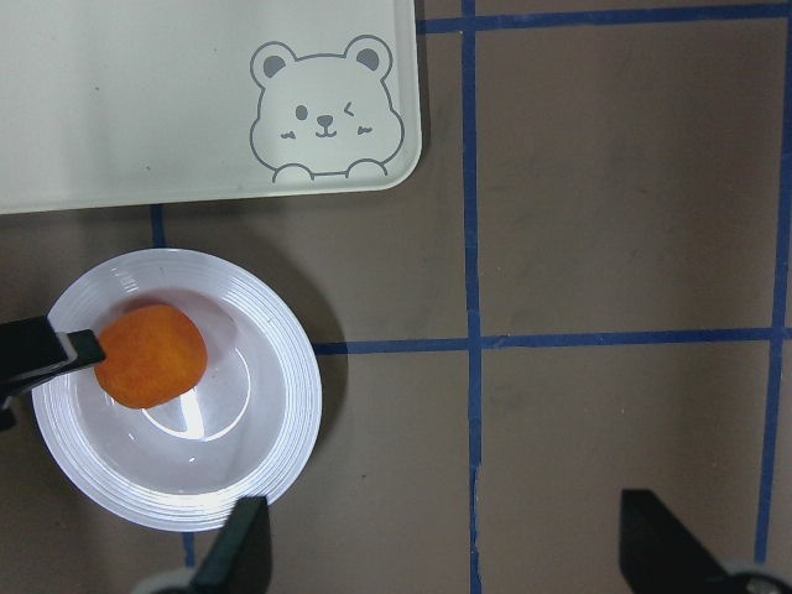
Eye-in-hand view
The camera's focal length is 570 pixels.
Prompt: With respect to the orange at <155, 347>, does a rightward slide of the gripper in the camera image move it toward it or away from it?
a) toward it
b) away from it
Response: b) away from it

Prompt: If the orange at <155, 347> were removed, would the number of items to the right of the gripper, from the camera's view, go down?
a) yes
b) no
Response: b) no

